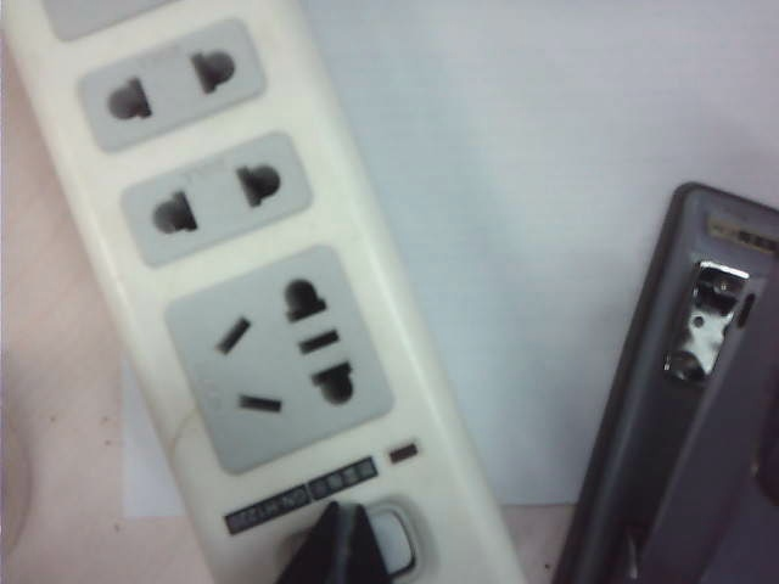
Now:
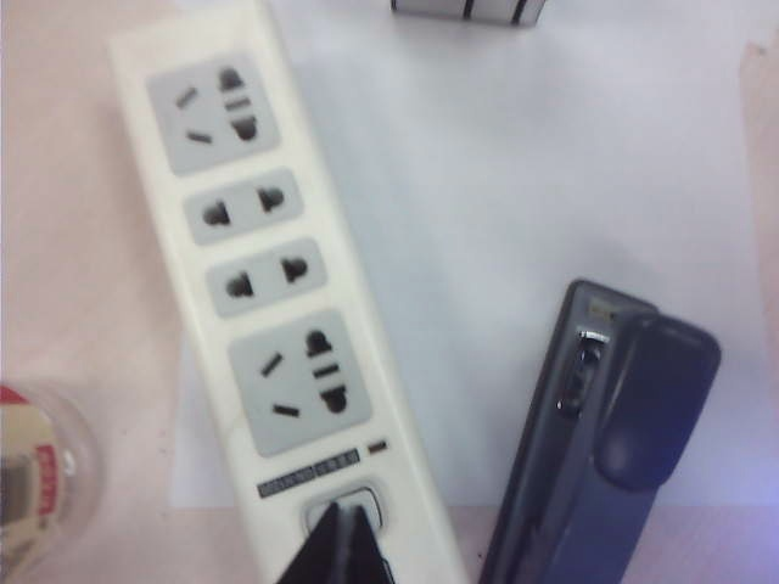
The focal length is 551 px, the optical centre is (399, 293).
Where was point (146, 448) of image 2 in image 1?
[86, 442]
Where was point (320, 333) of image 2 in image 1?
[307, 285]
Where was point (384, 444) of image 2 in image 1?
[413, 448]
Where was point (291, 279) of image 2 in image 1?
[256, 200]
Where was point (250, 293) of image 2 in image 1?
[192, 226]
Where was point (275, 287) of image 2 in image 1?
[232, 215]
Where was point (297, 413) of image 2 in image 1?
[278, 406]
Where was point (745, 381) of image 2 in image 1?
out of view
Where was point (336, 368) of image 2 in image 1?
[334, 336]
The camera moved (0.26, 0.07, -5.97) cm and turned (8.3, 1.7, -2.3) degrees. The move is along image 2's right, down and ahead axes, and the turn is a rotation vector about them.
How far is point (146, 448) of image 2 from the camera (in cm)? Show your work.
In image 1: (86, 442)
Lens distortion: small
With the camera's turn undone = (86, 442) rotated by (-8.3, -1.7, 2.3) degrees = (39, 521)
Shift in x = 39 − 146 = -107 px
Pixels from centre = 39 − 399 = -360 px
Depth = (focal length × move right − pixels from centre × move ahead) ÷ shift = (551 × 0.26 − (-360) × (-5.97)) ÷ (-107) = (143.26 − 2149.2) ÷ (-107) = -2005.94 ÷ (-107) = 18.7 cm
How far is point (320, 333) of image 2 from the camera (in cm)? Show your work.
In image 1: (307, 285)
Lens distortion: small
With the camera's turn undone = (307, 285) rotated by (-8.3, -1.7, 2.3) degrees = (288, 361)
Shift in x = 288 − 320 = -32 px
Pixels from centre = 288 − 399 = -111 px
Depth = (focal length × move right − pixels from centre × move ahead) ÷ shift = (551 × 0.26 − (-111) × (-5.97)) ÷ (-32) = (143.26 − 662.67) ÷ (-32) = -519.41 ÷ (-32) = 16.2 cm
